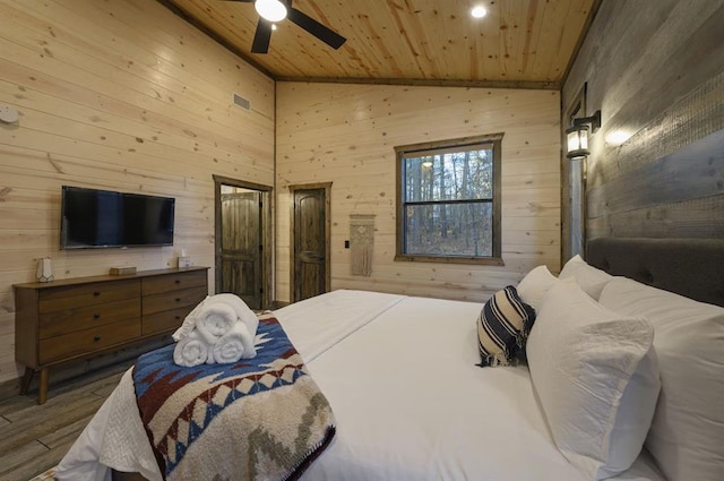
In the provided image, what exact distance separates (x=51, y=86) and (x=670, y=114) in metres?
4.14

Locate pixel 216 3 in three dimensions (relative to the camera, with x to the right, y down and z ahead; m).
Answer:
(-1.54, -2.51, 3.40)

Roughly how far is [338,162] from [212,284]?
2415 mm

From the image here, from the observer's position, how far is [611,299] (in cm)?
121

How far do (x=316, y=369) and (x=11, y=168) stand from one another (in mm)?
2970

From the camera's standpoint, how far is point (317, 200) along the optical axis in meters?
4.93

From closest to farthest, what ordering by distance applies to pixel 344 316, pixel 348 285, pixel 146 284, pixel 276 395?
pixel 276 395
pixel 344 316
pixel 146 284
pixel 348 285

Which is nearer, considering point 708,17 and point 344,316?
point 708,17

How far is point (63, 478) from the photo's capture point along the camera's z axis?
1.27 metres

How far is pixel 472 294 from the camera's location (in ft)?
12.9

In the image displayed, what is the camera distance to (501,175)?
3773 mm

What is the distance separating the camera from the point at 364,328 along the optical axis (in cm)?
190

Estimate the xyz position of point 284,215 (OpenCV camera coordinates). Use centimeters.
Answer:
(-125, -40, 516)

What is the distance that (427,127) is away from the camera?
13.6 feet

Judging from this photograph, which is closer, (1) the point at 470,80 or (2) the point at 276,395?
(2) the point at 276,395

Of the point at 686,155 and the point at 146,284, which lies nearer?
the point at 686,155

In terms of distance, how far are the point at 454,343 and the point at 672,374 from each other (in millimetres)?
962

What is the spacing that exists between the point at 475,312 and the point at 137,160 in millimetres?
3564

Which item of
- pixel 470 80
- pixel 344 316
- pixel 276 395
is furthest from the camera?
pixel 470 80

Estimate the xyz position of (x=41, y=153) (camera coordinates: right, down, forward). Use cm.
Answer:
(-263, -71, 263)

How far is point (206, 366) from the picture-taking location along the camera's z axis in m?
1.24

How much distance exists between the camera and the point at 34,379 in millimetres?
2572

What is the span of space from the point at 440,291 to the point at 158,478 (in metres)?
3.48
